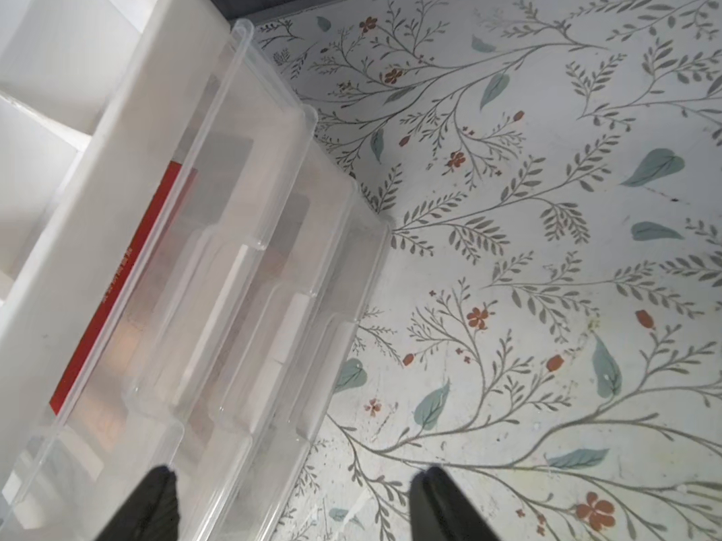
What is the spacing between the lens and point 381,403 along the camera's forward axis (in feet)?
1.02

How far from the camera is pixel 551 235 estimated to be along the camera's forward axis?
0.998ft

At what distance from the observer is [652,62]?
31.5cm

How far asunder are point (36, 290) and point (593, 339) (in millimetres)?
274

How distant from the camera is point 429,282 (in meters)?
0.33

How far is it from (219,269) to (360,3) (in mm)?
363

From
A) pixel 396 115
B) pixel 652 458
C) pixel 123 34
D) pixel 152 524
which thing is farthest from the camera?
pixel 396 115

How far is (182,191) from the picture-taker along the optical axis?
170 mm

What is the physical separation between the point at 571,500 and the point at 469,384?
0.233 feet

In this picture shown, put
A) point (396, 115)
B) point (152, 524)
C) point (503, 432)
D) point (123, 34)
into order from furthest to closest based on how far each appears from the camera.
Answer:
point (396, 115)
point (503, 432)
point (123, 34)
point (152, 524)

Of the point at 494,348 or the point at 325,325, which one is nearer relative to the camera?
the point at 494,348

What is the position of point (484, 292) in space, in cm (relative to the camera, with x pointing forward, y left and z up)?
(30.8, -7.7, -1.2)

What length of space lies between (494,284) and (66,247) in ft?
0.82

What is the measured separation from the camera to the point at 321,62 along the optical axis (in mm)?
445

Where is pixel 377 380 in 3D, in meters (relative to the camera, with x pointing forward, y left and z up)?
(0.317, -0.009, -0.068)

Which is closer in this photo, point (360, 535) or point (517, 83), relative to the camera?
point (360, 535)

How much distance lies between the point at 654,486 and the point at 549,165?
17.9cm

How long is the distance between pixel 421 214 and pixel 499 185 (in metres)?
0.06

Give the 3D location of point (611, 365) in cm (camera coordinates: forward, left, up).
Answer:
(27.0, -13.3, -4.6)

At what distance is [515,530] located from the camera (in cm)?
26.2

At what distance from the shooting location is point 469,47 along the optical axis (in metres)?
0.38

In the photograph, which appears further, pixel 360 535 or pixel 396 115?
pixel 396 115

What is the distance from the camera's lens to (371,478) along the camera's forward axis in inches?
11.73
